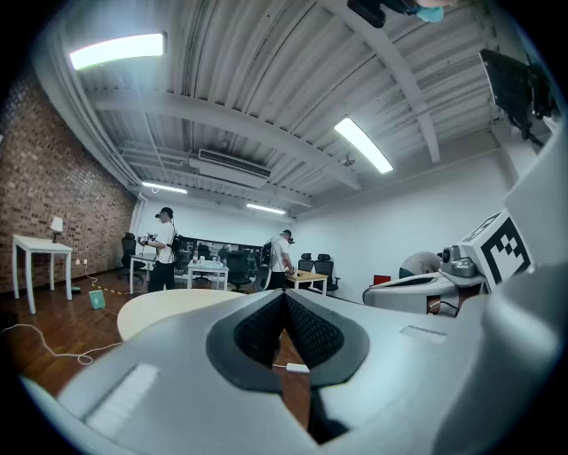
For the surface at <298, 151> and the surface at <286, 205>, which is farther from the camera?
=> surface at <286, 205>
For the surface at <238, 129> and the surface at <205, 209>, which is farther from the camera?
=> surface at <205, 209>
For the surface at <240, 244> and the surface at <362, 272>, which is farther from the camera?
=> surface at <240, 244>
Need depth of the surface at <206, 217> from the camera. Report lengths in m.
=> 4.2
